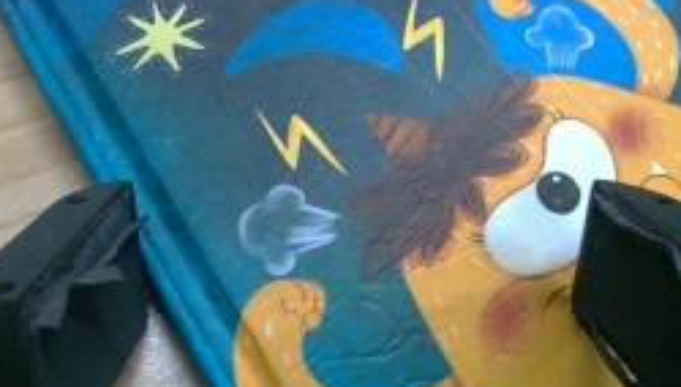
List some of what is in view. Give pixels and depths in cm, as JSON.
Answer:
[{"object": "cover", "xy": [401, 77], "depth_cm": 11.0}]

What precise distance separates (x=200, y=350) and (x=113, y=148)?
0.04 m

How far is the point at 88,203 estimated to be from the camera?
0.261ft

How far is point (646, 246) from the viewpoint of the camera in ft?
0.25

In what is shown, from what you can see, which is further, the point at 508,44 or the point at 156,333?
the point at 508,44

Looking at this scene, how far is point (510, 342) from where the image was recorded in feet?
0.30

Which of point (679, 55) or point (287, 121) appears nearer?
point (287, 121)

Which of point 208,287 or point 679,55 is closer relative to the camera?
point 208,287

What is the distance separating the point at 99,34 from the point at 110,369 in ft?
0.20

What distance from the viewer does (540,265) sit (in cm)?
9.8

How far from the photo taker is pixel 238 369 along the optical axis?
0.08 m

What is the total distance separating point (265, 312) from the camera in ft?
0.28

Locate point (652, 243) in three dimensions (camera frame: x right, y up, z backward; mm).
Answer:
(39, -6, -75)

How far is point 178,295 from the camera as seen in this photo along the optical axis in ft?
0.28

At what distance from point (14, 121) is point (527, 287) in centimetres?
9.9

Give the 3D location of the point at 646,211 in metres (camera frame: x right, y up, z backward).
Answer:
(0.041, -0.002, -0.080)

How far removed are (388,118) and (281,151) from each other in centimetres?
2.0

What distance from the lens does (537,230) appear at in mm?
100
